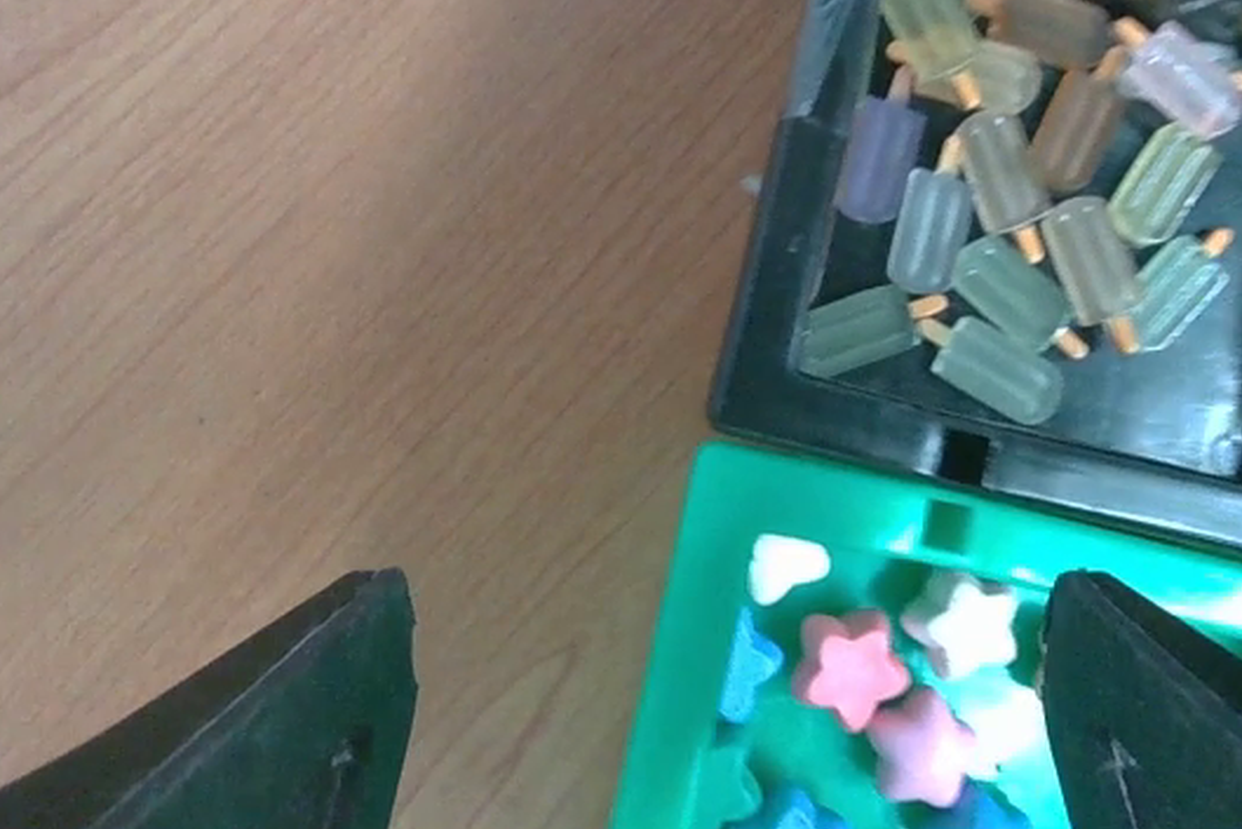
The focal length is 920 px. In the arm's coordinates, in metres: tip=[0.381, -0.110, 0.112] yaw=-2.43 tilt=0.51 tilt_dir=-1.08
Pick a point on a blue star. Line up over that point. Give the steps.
Blue star: pixel (785, 825)
Going straight down, the gripper lands at: (710, 579)
Error right in the image ~ 0.021 m
Error up in the image ~ -0.063 m
Image right, in the arm's axes = (cos(yaw), sin(yaw)) = (cos(-2.43), sin(-2.43)) = (-0.757, -0.653)
Image up, in the arm's axes = (-sin(yaw), cos(yaw)) = (0.653, -0.757)
Move = error right * image right + error up * image up = 0.021 * (-0.757, -0.653) + (-0.063) * (0.653, -0.757) = (-0.057, 0.034) m
New position = tip + move = (0.381, -0.110) + (-0.057, 0.034) = (0.324, -0.076) m
Length of the move = sqrt((-0.057)**2 + 0.034**2) = 0.066 m
Lined up to begin with (within 0.02 m)? 0.066 >= 0.02, so no
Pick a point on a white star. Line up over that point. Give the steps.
White star: pixel (961, 618)
Going straight down, the gripper lands at: (710, 579)
Error right in the image ~ 0.057 m
Error up in the image ~ -0.024 m
Image right, in the arm's axes = (cos(yaw), sin(yaw)) = (cos(-2.43), sin(-2.43)) = (-0.757, -0.653)
Image up, in the arm's axes = (-sin(yaw), cos(yaw)) = (0.653, -0.757)
Move = error right * image right + error up * image up = 0.057 * (-0.757, -0.653) + (-0.024) * (0.653, -0.757) = (-0.059, -0.019) m
New position = tip + move = (0.381, -0.110) + (-0.059, -0.019) = (0.322, -0.129) m
Length of the move = sqrt((-0.059)**2 + (-0.019)**2) = 0.062 m
Lined up to begin with (within 0.02 m)? 0.062 >= 0.02, so no
